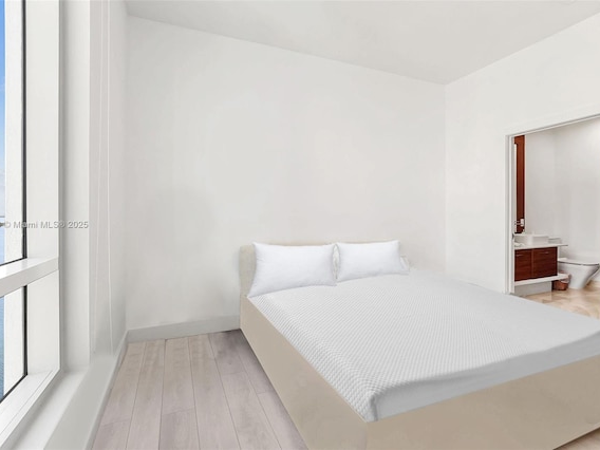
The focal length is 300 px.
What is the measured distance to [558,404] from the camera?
4.46 feet

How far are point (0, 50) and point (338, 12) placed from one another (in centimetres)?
226

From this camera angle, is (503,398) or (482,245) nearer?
(503,398)

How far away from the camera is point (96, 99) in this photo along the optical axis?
152 centimetres

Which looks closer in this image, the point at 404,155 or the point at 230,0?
the point at 230,0

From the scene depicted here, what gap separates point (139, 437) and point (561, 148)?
20.1ft

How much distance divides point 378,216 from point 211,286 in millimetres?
1963

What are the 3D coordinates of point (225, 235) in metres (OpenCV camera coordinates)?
(-0.69, 0.09, 2.77)

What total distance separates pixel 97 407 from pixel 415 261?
3332 millimetres

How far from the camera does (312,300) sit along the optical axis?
209 cm

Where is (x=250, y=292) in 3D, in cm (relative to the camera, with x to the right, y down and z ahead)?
(-39, 53, 240)

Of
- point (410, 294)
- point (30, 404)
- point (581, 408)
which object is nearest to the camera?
point (30, 404)

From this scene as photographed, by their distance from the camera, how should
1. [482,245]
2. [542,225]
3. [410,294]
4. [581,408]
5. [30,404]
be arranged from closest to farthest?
[30,404]
[581,408]
[410,294]
[482,245]
[542,225]

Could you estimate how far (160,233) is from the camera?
2.55 meters

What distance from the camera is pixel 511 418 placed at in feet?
4.11

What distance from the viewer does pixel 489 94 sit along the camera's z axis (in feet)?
11.1

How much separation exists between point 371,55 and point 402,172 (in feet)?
4.31

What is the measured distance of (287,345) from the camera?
1.64 meters

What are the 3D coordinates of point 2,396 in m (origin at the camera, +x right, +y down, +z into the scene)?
(-1.07, 0.62, 1.06)

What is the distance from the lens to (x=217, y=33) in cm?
271

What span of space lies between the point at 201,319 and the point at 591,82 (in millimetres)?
3871

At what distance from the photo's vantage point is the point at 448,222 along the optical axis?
12.7ft
